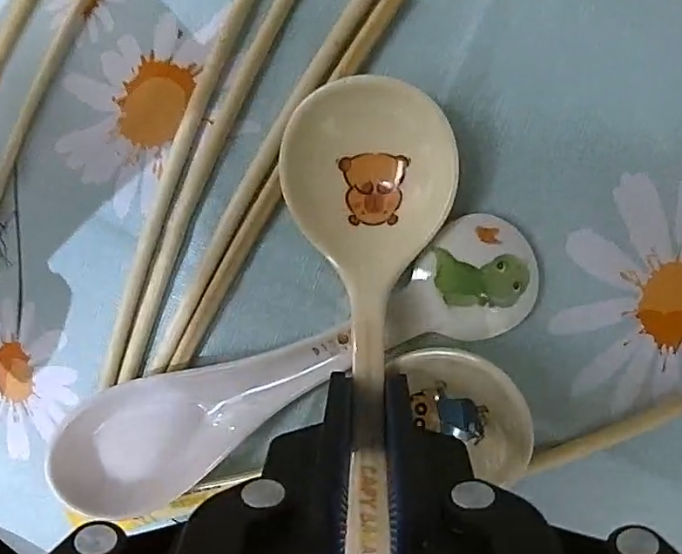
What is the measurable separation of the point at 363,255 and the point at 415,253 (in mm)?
12

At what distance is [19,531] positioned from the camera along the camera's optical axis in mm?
168

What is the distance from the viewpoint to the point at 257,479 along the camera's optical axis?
0.084 metres

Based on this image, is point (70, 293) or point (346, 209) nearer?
point (346, 209)

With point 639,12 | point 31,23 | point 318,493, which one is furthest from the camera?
point 31,23

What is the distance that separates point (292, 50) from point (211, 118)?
0.029 m

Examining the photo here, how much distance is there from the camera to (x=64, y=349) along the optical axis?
0.509ft

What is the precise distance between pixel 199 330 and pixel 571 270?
0.330 ft

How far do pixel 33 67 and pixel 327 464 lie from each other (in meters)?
0.159

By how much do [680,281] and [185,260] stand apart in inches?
5.34

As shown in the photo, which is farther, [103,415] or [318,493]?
[103,415]

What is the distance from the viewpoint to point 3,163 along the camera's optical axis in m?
0.155

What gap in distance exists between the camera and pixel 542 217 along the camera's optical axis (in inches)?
5.04

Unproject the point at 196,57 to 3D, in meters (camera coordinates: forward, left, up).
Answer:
(0.141, 0.042, 0.063)

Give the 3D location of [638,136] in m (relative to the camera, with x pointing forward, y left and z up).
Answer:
(0.121, -0.078, 0.037)

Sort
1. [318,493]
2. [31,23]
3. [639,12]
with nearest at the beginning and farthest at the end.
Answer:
[318,493]
[639,12]
[31,23]

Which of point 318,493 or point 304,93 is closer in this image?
point 318,493

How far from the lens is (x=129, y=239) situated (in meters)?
0.148

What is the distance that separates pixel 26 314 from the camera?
0.157 meters

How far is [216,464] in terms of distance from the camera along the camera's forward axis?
14.2cm

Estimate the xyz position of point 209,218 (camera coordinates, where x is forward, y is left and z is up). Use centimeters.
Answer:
(14.3, 3.6, 1.6)

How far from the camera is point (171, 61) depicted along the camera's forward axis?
0.142 metres

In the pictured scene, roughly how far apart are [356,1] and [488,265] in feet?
0.257
